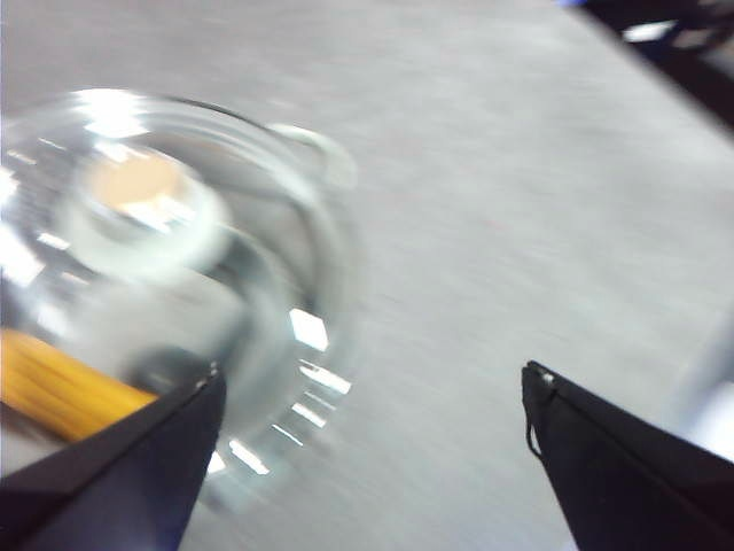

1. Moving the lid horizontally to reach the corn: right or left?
left
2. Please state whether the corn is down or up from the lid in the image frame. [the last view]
down
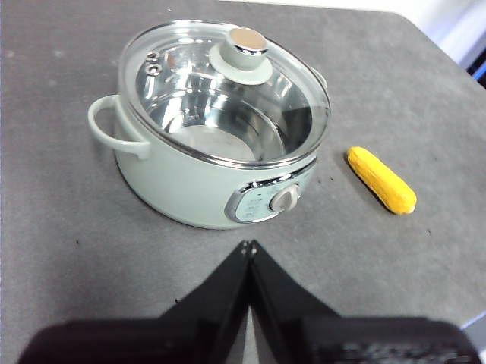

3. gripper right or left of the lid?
right
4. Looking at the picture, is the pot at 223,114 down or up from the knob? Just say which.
up
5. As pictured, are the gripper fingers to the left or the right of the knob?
left
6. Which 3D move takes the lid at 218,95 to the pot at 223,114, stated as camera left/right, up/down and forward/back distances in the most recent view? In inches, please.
right by 0.2 inches; down by 0.8 inches; forward by 1.0 inches
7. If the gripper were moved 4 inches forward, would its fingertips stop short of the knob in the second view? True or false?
true
